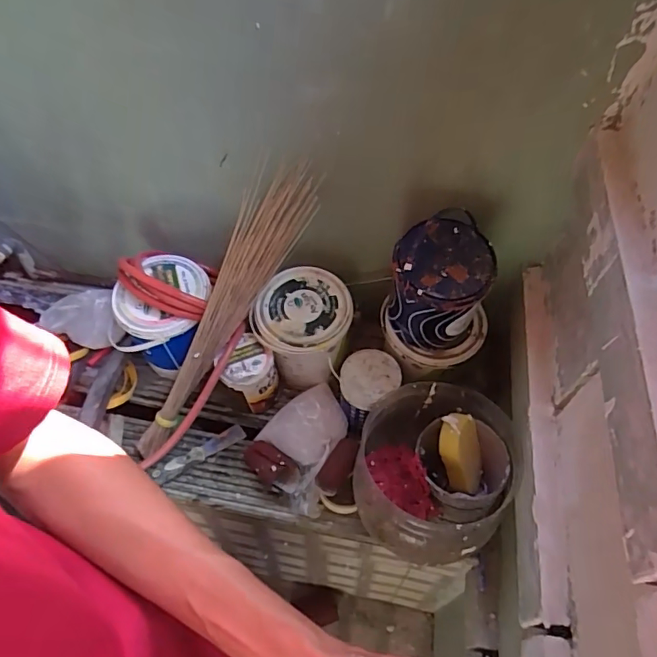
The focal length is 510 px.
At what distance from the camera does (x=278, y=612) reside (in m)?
0.321

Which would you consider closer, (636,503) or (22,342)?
(22,342)

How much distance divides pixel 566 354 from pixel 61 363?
2.143 feet

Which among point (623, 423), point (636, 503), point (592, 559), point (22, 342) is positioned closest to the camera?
point (22, 342)

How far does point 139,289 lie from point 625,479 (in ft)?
2.518

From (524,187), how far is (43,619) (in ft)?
2.601

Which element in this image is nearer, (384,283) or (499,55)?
(499,55)

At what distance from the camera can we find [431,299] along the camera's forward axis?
729 mm

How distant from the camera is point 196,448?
96.1 cm

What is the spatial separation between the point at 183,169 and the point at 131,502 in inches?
26.97

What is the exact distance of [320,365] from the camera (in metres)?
0.938

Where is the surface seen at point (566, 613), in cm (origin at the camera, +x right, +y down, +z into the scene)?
(27.3, 32.7, 58.0)

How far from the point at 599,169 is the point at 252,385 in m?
0.621

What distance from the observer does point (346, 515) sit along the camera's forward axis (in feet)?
2.933

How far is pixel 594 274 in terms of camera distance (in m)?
0.592

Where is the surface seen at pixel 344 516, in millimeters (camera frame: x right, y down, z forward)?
(27, 331, 894)

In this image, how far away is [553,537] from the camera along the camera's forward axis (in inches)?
24.57

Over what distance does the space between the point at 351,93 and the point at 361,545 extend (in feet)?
2.525

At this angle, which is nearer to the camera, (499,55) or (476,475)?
(499,55)

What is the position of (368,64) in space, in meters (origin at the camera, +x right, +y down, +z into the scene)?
(0.057, -0.377, 0.723)

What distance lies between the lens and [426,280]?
0.740m

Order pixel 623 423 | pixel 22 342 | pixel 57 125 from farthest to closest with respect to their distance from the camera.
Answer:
pixel 57 125 > pixel 623 423 > pixel 22 342

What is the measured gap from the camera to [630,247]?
542 millimetres
